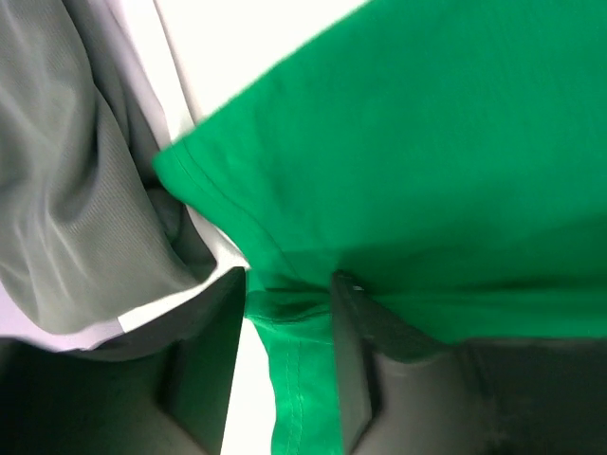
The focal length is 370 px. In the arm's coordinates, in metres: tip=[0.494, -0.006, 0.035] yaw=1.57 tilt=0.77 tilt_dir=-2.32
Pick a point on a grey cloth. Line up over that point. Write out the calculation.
Grey cloth: at (98, 244)
Spot straight below the gripper: (286, 275)
Gap right in the picture ≈ -0.063 m
Gap up in the picture ≈ 0.013 m
Picture right, in the arm's axes = (cos(yaw), sin(yaw)) = (cos(1.57), sin(1.57)) = (0.001, 1.000)
Picture up, in the arm's axes = (-sin(yaw), cos(yaw)) = (-1.000, 0.001)
Move = gap right × picture right + gap up × picture up = -0.063 × (0.001, 1.000) + 0.013 × (-1.000, 0.001) = (-0.013, -0.063) m
Target = tip + move = (0.494, -0.006) + (-0.013, -0.063) = (0.481, -0.069) m
Length of the move = √((-0.013)² + (-0.063)²) = 0.064 m
Lined up to begin with (within 0.02 m)? 0.064 ≥ 0.02, so no
